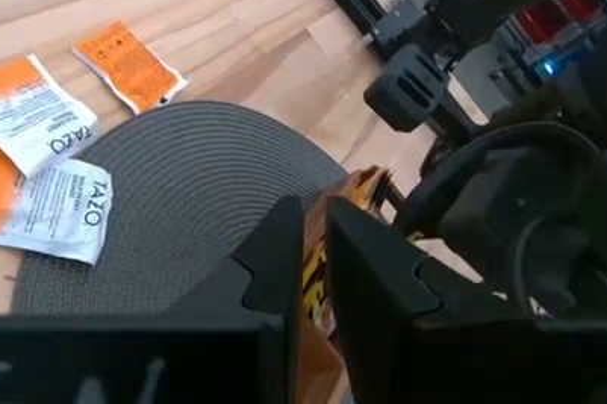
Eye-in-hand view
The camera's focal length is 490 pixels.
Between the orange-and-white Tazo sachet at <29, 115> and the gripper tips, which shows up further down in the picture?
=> The gripper tips.
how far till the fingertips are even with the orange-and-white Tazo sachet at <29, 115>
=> 199 millimetres.
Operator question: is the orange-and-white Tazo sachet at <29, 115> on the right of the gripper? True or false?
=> False.
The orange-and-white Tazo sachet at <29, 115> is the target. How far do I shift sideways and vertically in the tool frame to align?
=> 164 millimetres left / 38 millimetres down.
